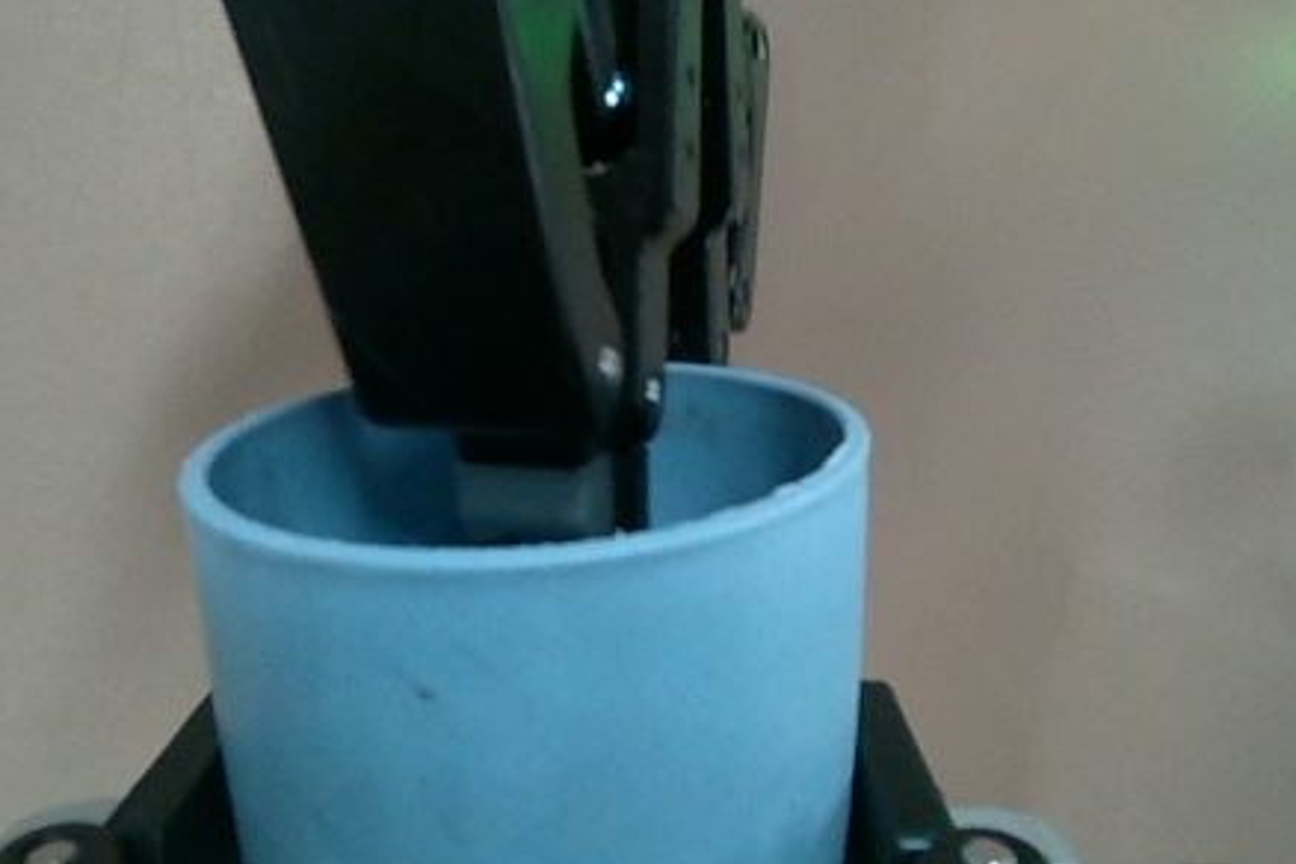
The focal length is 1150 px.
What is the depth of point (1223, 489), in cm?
56.8
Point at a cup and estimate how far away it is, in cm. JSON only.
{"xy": [540, 776], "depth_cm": 9.1}
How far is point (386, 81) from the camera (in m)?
0.110
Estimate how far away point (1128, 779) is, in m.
0.535
